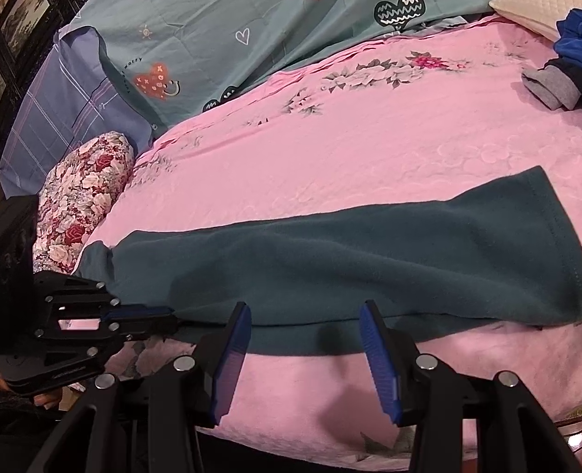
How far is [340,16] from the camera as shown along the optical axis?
0.564 m

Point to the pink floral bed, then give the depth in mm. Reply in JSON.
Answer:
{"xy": [404, 128], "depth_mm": 296}

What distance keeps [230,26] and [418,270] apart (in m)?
0.803

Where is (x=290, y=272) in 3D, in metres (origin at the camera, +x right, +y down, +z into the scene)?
(-0.001, 0.024, 0.192)

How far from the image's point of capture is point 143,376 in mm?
200

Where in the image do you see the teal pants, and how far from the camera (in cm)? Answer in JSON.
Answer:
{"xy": [357, 258], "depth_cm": 16.4}

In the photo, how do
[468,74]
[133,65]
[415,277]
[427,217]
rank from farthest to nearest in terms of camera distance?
[133,65], [468,74], [427,217], [415,277]

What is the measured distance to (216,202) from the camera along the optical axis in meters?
0.387

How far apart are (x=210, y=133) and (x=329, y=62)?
34.2cm

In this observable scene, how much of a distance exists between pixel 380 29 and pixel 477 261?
0.719 m

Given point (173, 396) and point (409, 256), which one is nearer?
point (173, 396)

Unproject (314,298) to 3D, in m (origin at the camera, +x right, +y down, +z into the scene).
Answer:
(0.014, 0.038, 0.172)

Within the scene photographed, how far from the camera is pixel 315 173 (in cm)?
31.0

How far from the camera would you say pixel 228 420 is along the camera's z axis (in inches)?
5.66

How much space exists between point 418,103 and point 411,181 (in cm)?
17.7

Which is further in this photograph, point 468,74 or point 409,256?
point 468,74

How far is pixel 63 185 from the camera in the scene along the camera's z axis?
2.549ft

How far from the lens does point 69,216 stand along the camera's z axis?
2.105 feet

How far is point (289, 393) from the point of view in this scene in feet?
0.465
